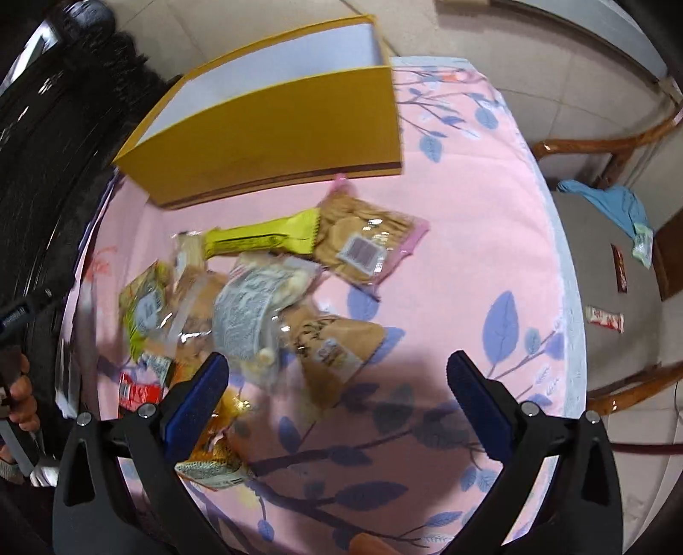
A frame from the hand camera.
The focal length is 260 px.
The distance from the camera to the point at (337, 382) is 16.0 centimetres.
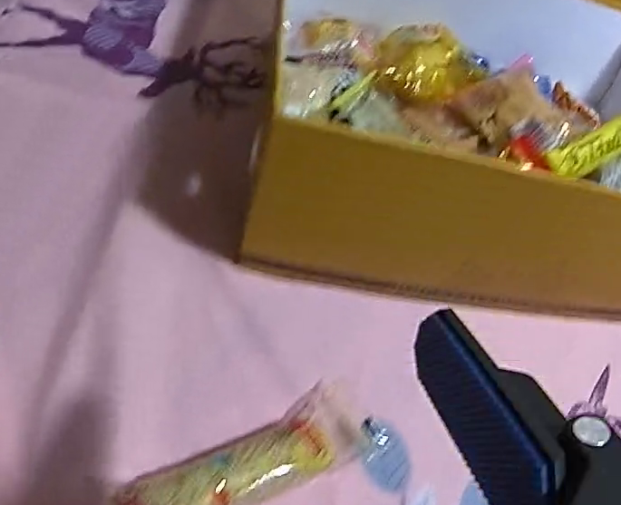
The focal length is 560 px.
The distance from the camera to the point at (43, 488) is 22.5 centimetres.
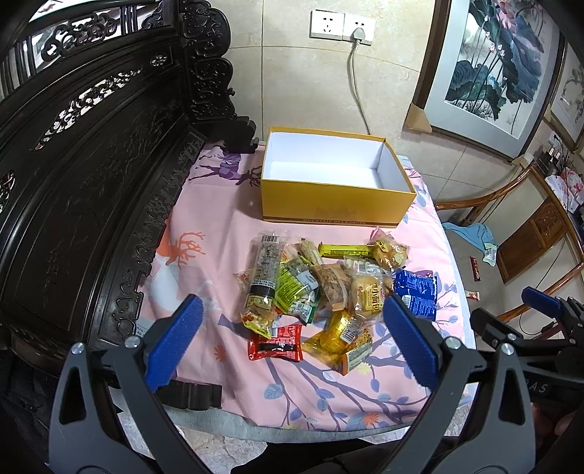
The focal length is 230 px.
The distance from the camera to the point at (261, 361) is 32.8 centimetres.
